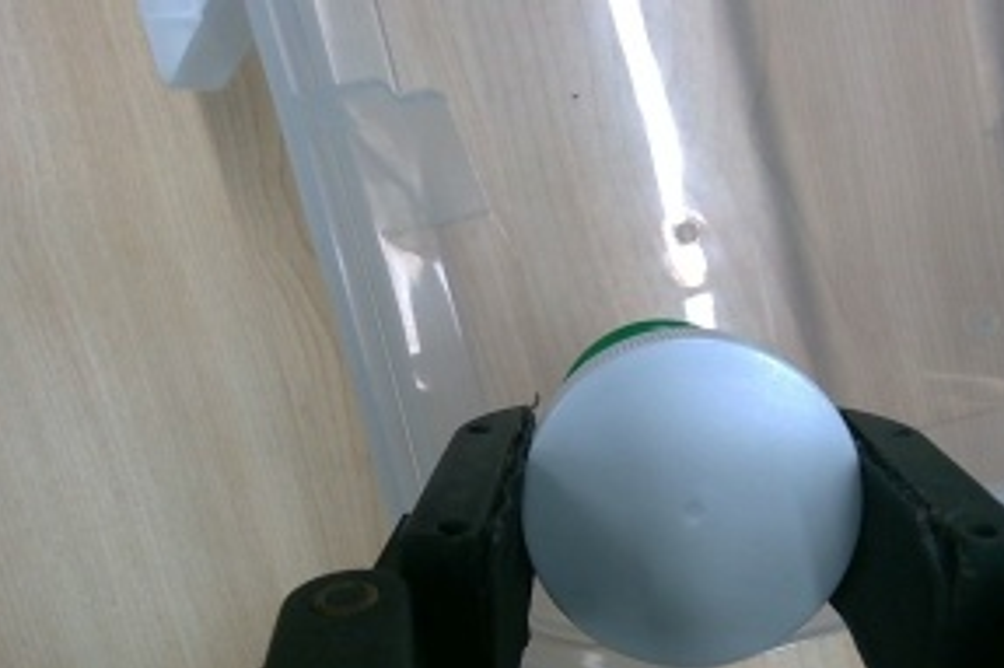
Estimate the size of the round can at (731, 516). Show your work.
Real size: about 3.8 cm
Endpoints: (533, 437), (848, 563)
Apparent size = sqrt((848 - 533)^2 + (563 - 437)^2) = 339 px
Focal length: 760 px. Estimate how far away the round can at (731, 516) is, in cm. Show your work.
Distance from the camera = focal length * real size / apparent size = 760 * 3.8 / 339 = 8.5 cm
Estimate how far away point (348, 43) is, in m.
0.21
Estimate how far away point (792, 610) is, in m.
0.09
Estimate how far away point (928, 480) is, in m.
0.08
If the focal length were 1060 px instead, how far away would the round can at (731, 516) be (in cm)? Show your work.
Distance from the camera = focal length * real size / apparent size = 1060 * 3.8 / 339 = 11.9 cm
